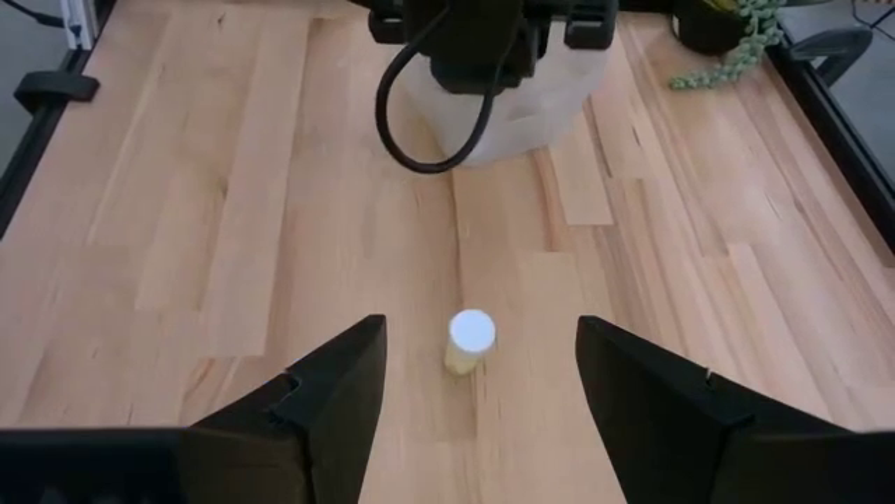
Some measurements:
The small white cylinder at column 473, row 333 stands 0.06 m high.
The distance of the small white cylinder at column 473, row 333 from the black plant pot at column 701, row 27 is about 0.45 m.
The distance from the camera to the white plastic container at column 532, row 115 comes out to 0.37 m.
